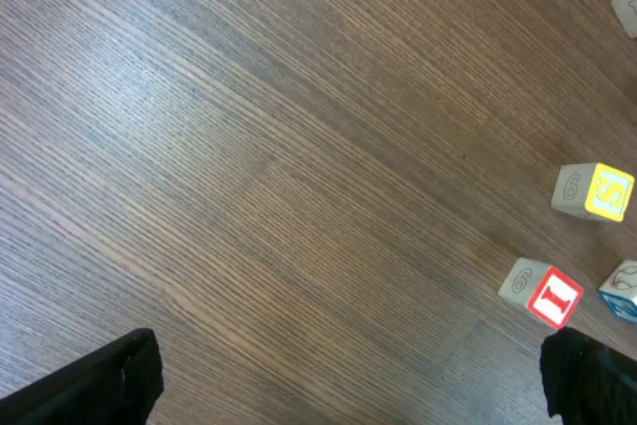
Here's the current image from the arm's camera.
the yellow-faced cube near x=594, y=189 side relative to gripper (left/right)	right
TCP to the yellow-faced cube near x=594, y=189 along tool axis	15.0 cm
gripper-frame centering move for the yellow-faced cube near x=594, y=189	14.1 cm right, 2.4 cm down
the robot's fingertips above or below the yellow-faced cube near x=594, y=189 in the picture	below
